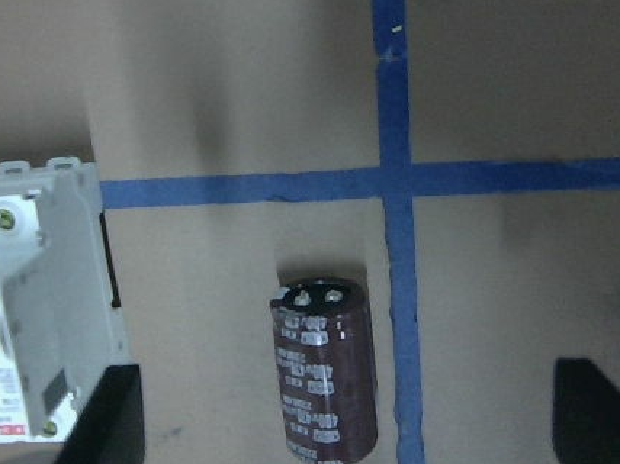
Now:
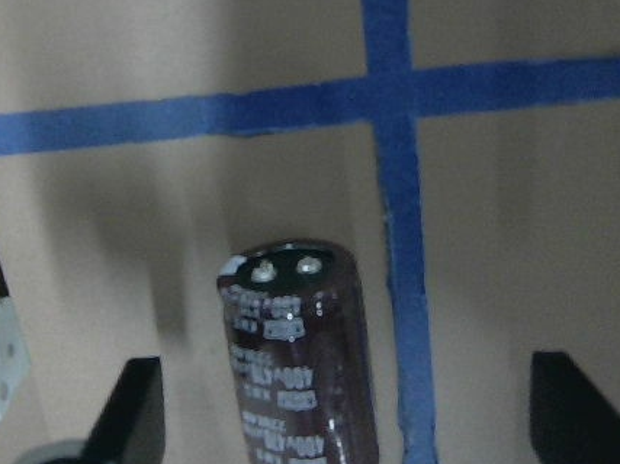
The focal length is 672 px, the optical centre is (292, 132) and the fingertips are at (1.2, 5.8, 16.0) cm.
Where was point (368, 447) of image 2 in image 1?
[369, 431]
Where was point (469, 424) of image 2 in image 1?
[447, 421]
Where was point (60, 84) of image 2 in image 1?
[168, 162]
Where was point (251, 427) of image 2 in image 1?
[288, 406]
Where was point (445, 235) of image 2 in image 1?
[432, 280]
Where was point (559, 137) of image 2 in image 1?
[515, 214]
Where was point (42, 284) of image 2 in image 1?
[144, 299]
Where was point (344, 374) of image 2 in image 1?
[354, 373]
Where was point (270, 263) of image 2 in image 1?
[307, 292]
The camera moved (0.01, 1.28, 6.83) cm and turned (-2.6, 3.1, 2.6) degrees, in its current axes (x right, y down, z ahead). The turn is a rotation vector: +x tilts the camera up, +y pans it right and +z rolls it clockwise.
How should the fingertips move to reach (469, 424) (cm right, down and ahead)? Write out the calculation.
Match in image 1: (447, 421)
Lens distortion: small
Without the rotation = (447, 421) rotated by (2.6, -3.1, -2.6) degrees = (419, 376)
Shift in x = 419 − 469 = -50 px
Pixels from centre = 419 − 292 = 127 px
Depth = (focal length × move right − pixels from centre × move ahead) / shift = (672 × 0.01 − 127 × 6.83) / (-50) = (6.72 − 867.41) / (-50) = -860.69 / (-50) = 17.2 cm
Right of the camera = (x − centre x) × depth / focal length = (469 − 292) × 17.2 / 672 = 4.5 cm
Down from the camera = (y − centre y) × depth / focal length = (424 − 132) × 17.2 / 672 = 7.5 cm
From the fingertips = (right, down, depth) − fingertips = (4.5, 7.5, 17.2) − (1.2, 5.8, 16.0) = (3.3, 1.7, 1.2) cm
Between the fingers? maybe
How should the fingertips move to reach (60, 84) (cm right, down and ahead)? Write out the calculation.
Match in image 1: (168, 162)
Lens distortion: small
Without the rotation = (168, 162) rotated by (2.6, -3.1, -2.6) degrees = (131, 138)
Shift in x = 131 − 60 = 71 px
Pixels from centre = 131 − 292 = -161 px
Depth = (focal length × move right − pixels from centre × move ahead) / shift = (672 × 0.01 − (-161) × 6.83) / 71 = (6.72 − (-1099.63)) / 71 = 1106.35 / 71 = 15.6 cm
Right of the camera = (x − centre x) × depth / focal length = (60 − 292) × 15.6 / 672 = -5.4 cm
Down from the camera = (y − centre y) × depth / focal length = (84 − 132) × 15.6 / 672 = -1.1 cm
From the fingertips = (right, down, depth) − fingertips = (-5.4, -1.1, 15.6) − (1.2, 5.8, 16.0) = (-6.6, -6.9, -0.4) cm
Between the fingers? no
